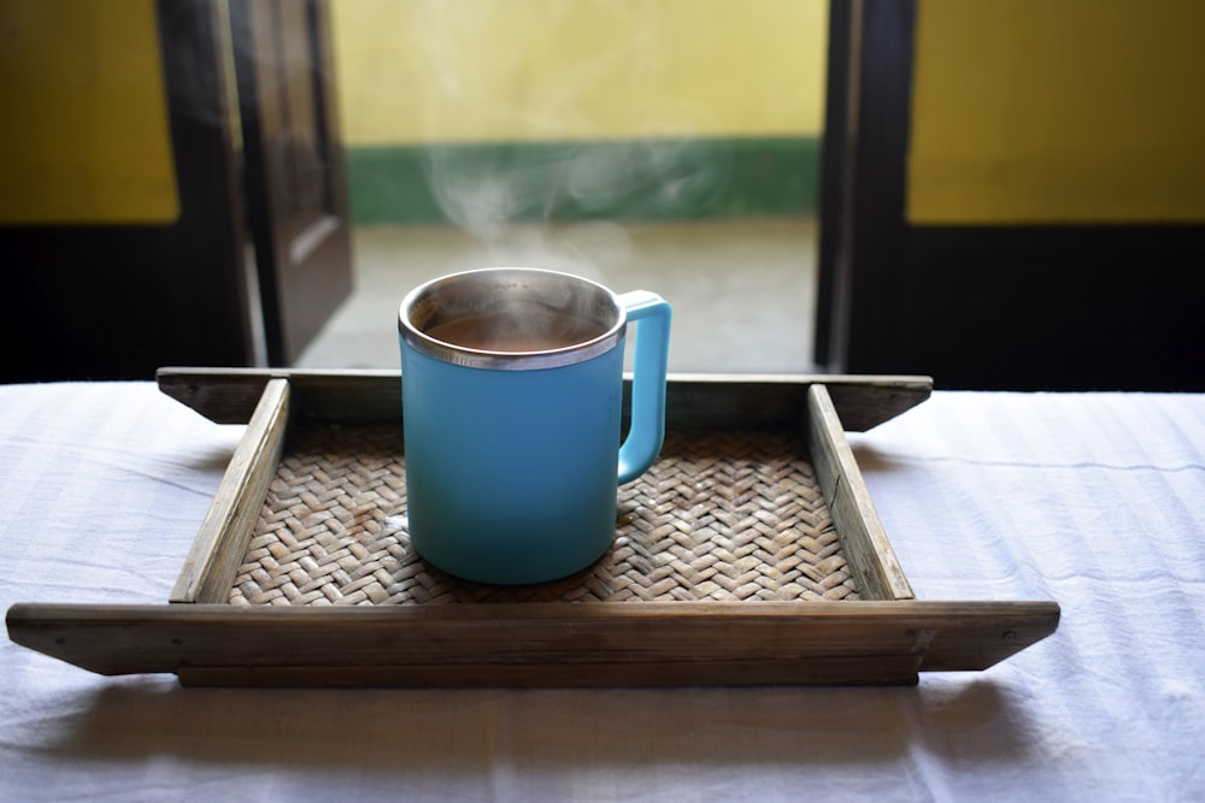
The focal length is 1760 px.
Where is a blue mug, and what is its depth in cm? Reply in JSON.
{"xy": [523, 419], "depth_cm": 64.7}
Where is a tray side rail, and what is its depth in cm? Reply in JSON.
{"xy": [681, 397], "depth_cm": 80.7}
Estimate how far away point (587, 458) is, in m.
0.67
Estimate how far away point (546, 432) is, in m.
0.65
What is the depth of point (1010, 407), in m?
0.85
